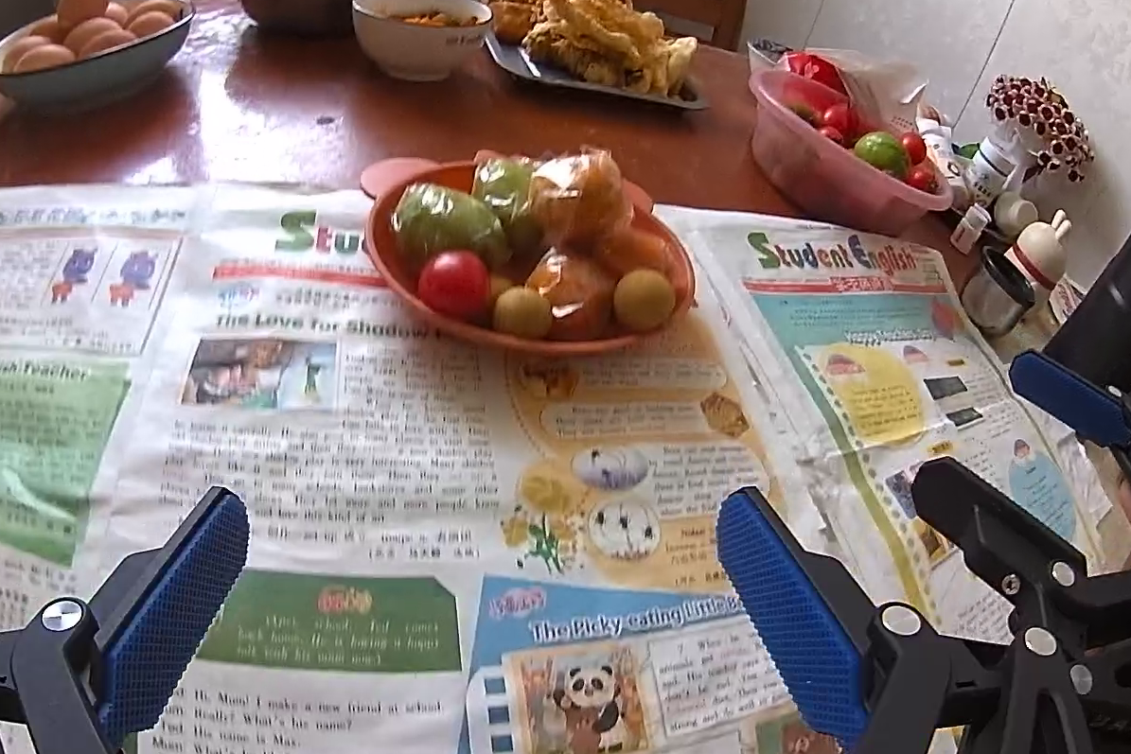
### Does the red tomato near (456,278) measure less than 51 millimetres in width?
yes

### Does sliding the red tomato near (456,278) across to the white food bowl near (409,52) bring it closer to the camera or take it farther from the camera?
farther

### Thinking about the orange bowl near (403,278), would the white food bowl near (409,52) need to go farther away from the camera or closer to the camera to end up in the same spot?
closer

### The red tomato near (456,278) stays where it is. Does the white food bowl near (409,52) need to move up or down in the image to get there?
down

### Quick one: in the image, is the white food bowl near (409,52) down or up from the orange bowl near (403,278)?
up

